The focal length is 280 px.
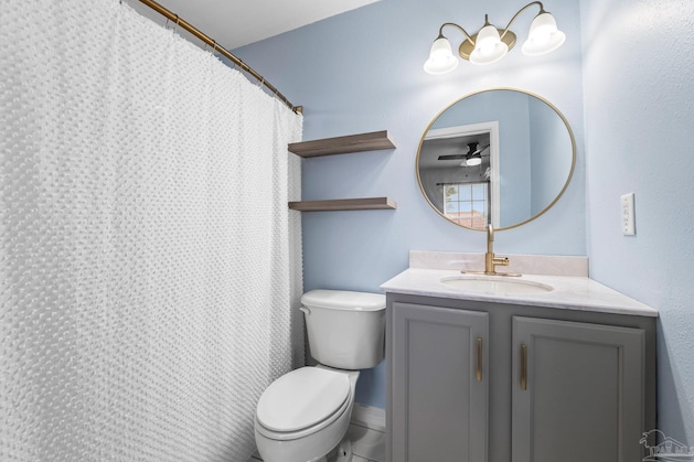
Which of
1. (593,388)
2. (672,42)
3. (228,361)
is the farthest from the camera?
(228,361)

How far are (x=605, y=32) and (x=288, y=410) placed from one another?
6.19 ft

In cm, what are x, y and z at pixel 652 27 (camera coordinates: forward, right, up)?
(74, 82, 55)

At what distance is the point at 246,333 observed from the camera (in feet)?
4.46

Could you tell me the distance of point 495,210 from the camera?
1.42 metres

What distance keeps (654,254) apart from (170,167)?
5.11 ft

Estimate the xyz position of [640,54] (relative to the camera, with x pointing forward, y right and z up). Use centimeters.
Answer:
(81, 86, 52)

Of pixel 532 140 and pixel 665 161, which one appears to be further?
pixel 532 140

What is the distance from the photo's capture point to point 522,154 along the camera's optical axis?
1366 mm

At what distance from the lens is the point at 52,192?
0.74 m

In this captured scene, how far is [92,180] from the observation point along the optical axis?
825 mm

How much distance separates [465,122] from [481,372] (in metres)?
1.19

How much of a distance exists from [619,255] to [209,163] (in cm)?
160

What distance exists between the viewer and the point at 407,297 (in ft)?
3.39

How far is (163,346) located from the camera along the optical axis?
1004 millimetres

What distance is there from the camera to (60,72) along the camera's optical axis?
76 centimetres

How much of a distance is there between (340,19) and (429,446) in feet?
7.43

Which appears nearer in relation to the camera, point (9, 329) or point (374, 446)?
point (9, 329)

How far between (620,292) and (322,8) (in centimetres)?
207

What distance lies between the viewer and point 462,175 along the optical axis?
148cm

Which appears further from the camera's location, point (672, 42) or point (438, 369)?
point (438, 369)

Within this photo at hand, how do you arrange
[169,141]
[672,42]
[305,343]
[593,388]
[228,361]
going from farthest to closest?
1. [305,343]
2. [228,361]
3. [169,141]
4. [593,388]
5. [672,42]

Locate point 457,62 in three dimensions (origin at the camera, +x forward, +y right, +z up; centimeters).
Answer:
(143, 57, 87)
